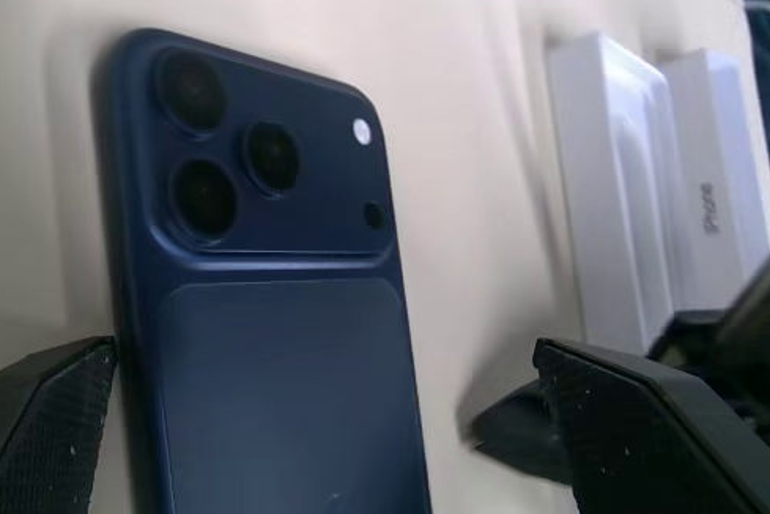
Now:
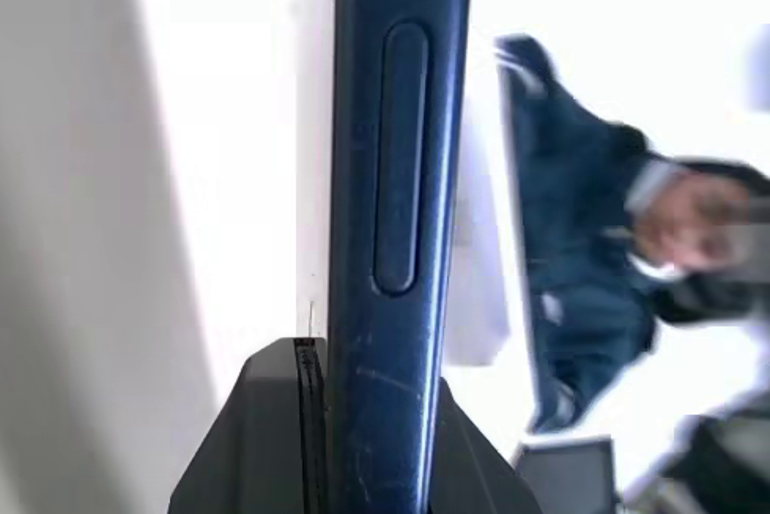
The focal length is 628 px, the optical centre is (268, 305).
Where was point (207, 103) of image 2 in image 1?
[489, 138]
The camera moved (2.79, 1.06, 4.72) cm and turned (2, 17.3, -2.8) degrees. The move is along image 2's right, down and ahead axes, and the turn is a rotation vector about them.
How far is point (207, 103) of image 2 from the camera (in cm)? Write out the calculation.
Match in image 1: (489, 138)
Lens distortion: small
Corrected for the turn = (489, 138) rotated by (-2, -17.3, 2.8) degrees = (297, 176)
Disparity in x = 297 - 207 = 90 px
Pixels from centre = 297 - 268 = 29 px
Depth = (focal length * move right - pixels from centre * move ahead) / disparity = (628 * 2.79 - 29 * 4.72) / 90 = (1752.12 - 136.88) / 90 = 1615.24 / 90 = 17.9 cm
